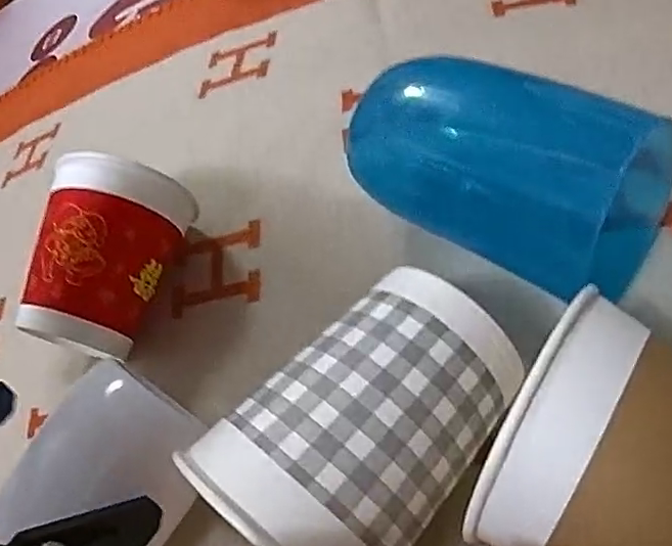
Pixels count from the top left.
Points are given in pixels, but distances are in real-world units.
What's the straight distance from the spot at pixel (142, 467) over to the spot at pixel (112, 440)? 0.014 m.
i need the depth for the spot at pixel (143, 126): 0.364 m.
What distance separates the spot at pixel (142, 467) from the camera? 0.188 m.
